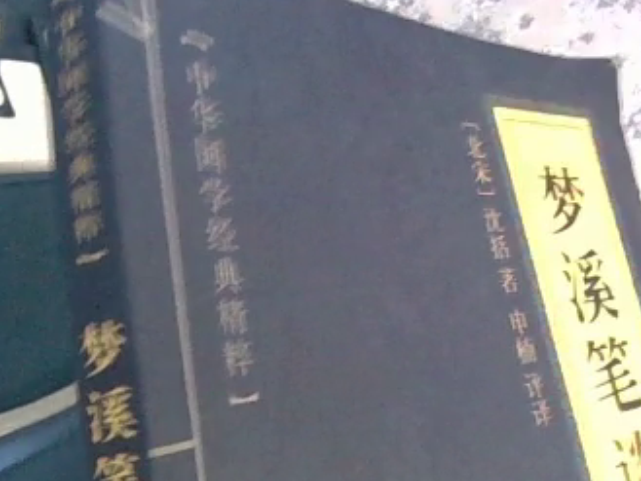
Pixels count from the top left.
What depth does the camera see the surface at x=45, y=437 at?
Depth: 13.1 inches.
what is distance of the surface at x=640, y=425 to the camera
I'd estimate 5.3 inches.
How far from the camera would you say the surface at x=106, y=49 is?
Somewhere near 3.2 inches.
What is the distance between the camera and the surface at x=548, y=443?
Around 4.7 inches.
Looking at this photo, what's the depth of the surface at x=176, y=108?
The surface at x=176, y=108 sits about 3.5 inches away.
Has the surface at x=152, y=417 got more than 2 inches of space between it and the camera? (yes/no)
Yes
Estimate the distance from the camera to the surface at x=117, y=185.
The camera is 3.1 inches from the surface at x=117, y=185.
